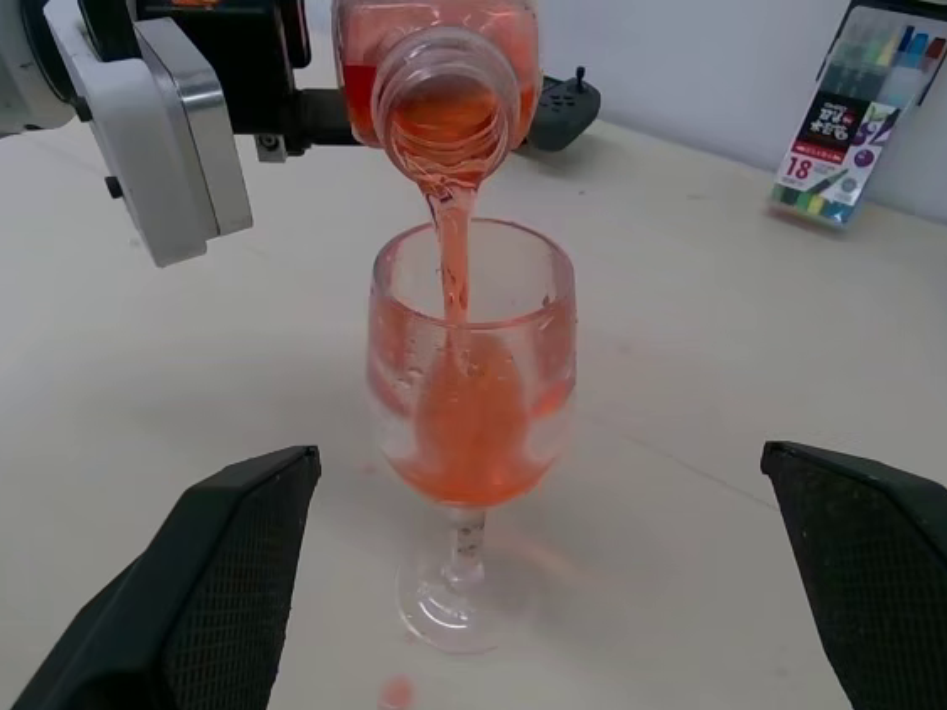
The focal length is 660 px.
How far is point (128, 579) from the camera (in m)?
0.064
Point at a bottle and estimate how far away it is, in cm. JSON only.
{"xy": [438, 74], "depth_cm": 18.1}
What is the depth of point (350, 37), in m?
0.187
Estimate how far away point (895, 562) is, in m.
0.072
